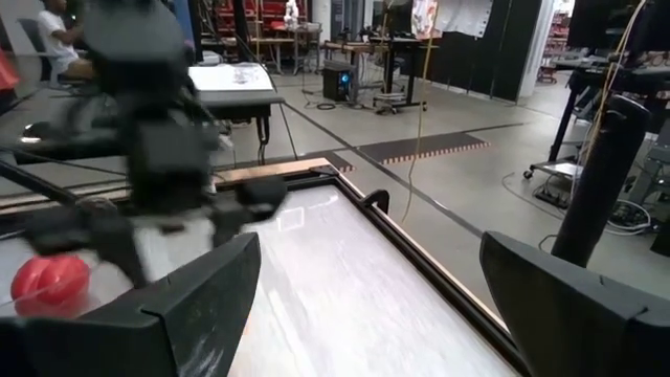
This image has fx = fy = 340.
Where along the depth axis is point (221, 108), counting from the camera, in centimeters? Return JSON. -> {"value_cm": 105.2}
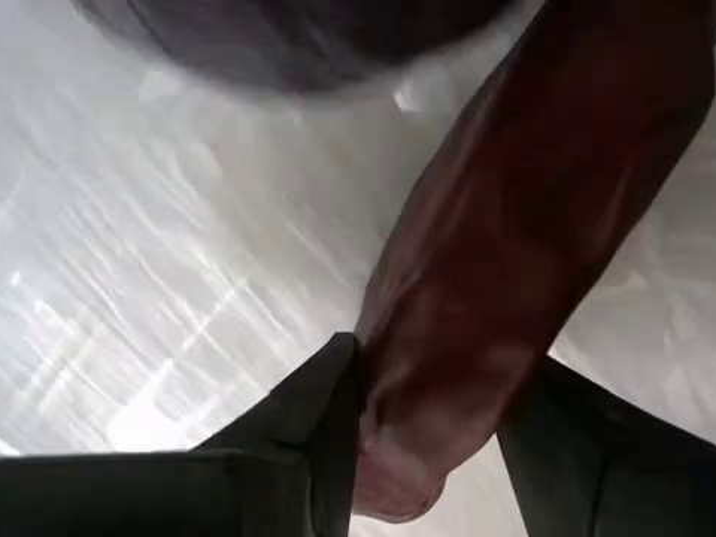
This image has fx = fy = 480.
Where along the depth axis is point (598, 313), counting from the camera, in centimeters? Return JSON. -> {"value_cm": 11.3}
